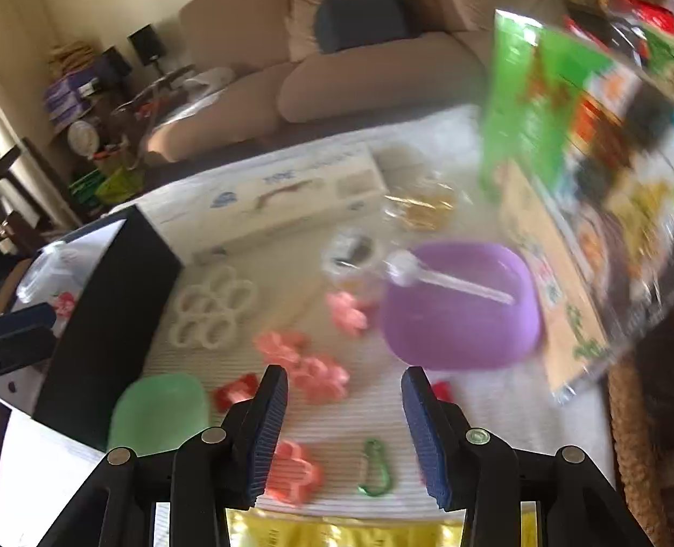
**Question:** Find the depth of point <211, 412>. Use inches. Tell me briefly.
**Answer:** 10.5 inches.

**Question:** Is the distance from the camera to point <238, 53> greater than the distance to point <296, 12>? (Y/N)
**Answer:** Y

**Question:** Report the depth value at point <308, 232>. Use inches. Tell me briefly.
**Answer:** Estimated at 15.8 inches.

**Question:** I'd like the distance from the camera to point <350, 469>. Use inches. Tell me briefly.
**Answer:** Looks like 8.5 inches.

